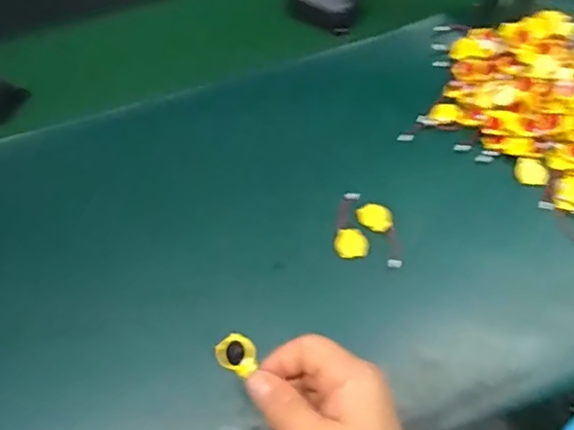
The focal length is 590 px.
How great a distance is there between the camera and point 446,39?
1.846ft

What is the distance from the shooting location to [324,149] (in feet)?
1.691

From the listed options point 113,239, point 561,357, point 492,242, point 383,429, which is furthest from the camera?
point 113,239

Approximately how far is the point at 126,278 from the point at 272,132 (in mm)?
190

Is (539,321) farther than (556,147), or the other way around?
(556,147)

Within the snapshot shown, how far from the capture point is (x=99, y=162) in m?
0.520

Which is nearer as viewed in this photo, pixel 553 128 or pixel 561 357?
pixel 561 357

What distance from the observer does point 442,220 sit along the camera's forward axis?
1.601 feet

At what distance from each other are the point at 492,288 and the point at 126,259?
0.319 metres

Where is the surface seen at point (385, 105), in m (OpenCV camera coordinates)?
(0.091, -0.101, 0.539)

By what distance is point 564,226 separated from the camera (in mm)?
485

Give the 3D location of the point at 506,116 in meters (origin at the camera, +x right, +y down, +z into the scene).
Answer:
(0.193, -0.087, 0.515)

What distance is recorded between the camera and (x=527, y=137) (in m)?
0.510

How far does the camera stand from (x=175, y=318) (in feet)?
1.770

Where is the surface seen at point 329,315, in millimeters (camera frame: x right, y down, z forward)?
(35, 84, 486)

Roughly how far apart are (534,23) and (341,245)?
0.288 m

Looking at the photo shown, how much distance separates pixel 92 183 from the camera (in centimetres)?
52.8

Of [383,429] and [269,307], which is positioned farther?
[269,307]

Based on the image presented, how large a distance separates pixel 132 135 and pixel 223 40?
0.165 m

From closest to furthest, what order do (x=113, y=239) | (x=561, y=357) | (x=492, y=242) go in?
(x=561, y=357) < (x=492, y=242) < (x=113, y=239)

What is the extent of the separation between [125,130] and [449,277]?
30.3cm

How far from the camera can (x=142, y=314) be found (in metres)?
0.545

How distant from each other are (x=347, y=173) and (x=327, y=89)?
86 millimetres
